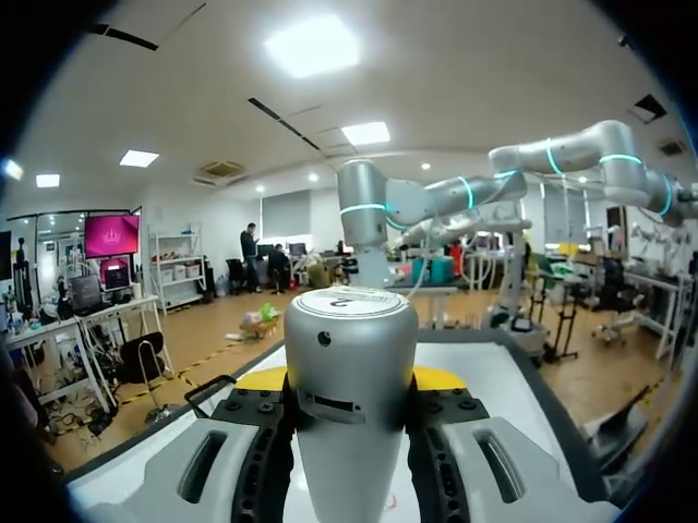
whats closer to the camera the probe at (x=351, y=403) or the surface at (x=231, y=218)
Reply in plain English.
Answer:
The probe at (x=351, y=403) is in front.
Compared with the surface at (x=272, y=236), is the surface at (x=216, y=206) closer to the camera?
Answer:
Yes
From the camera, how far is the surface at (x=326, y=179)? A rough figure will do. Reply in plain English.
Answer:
It's 472 cm away.
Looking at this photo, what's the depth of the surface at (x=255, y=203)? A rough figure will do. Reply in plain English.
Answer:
Roughly 553 cm.
